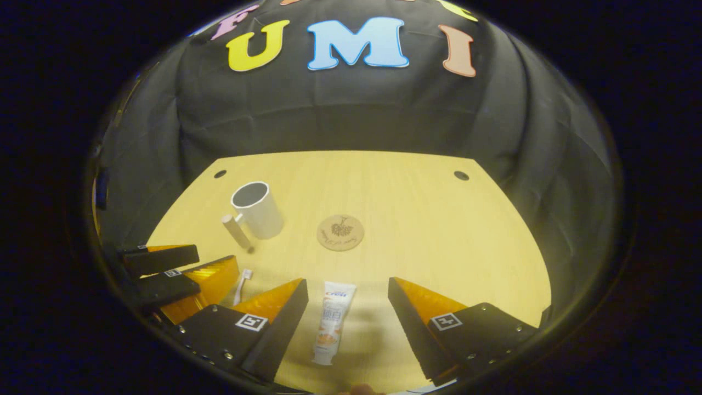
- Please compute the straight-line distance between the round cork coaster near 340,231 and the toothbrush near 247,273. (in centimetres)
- Around 19.0 cm, point to point.
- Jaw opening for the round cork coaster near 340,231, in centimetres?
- Around 8.5 cm, I'd say.
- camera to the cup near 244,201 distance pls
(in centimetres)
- Its depth is about 28.3 cm.
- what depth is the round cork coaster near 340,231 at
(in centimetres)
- It's roughly 31.8 cm from the lens.
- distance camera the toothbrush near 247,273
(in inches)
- 9.2 in.
